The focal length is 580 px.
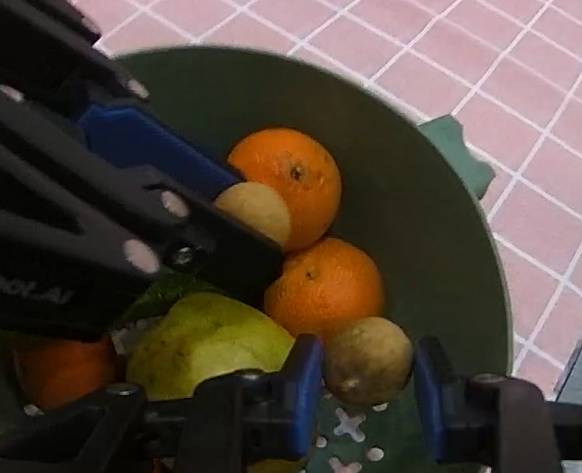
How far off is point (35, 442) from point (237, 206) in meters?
0.097

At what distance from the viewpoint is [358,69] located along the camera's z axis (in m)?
0.312

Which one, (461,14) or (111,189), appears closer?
(111,189)

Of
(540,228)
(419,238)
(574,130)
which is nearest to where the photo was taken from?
(419,238)

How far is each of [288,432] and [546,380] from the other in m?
0.174

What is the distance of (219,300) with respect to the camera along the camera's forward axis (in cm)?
18.9

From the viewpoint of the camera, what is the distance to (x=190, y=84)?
0.214 meters

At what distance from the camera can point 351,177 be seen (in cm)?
21.4

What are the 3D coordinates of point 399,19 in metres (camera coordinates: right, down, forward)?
(0.064, -0.133, 0.334)

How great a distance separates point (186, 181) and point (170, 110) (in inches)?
2.67

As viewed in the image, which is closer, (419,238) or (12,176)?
(12,176)

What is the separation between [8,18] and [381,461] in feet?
0.622

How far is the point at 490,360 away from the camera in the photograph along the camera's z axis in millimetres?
163

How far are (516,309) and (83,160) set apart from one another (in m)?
0.208

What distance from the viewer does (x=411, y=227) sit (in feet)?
0.662

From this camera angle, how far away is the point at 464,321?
0.181 m

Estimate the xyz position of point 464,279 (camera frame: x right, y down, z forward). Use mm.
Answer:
(56, 14, 182)

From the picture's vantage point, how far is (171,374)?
17.0 centimetres

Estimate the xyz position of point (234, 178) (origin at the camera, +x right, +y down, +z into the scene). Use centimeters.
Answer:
(-1.7, -1.7, 17.2)

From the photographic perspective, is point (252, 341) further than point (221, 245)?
Yes

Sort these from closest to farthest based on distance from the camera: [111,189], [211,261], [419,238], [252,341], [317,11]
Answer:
[111,189] < [211,261] < [252,341] < [419,238] < [317,11]

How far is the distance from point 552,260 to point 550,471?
8.44 inches

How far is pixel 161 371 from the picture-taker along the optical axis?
17.2 cm
